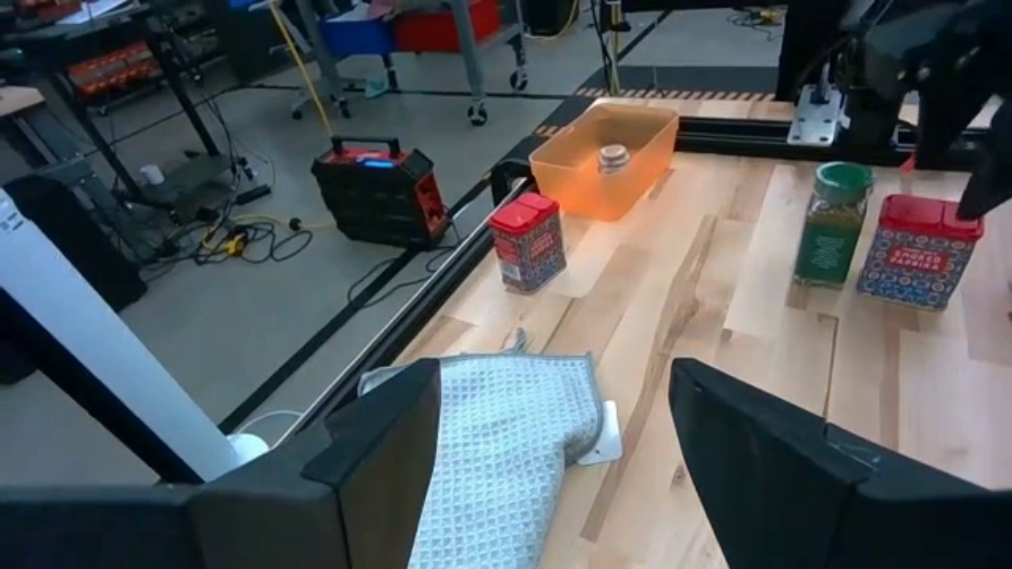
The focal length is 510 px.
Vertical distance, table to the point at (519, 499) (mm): 27
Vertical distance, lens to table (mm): 351
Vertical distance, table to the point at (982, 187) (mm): 133
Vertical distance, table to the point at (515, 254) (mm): 50
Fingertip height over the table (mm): 266
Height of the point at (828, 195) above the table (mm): 96
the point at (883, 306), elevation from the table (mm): 0
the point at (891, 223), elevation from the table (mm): 78
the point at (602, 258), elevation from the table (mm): 0
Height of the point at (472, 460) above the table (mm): 26
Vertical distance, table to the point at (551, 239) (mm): 45
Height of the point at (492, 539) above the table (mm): 23
